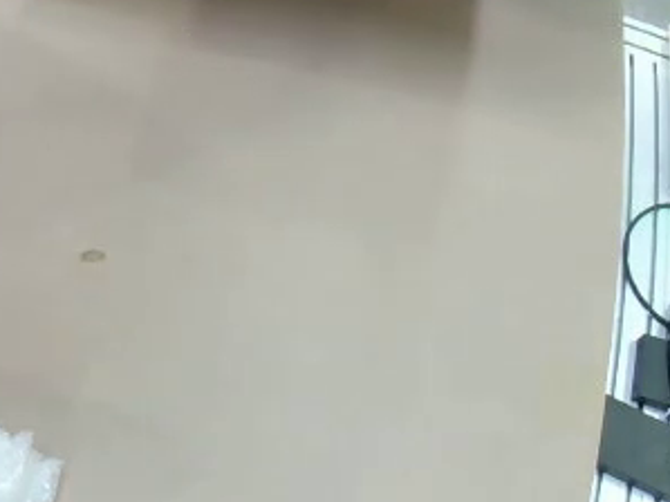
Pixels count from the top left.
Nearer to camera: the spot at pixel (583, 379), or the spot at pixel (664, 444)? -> spot at pixel (583, 379)
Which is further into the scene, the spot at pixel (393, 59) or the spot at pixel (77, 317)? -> spot at pixel (393, 59)
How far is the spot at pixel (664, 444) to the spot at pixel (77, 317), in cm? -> 49.3
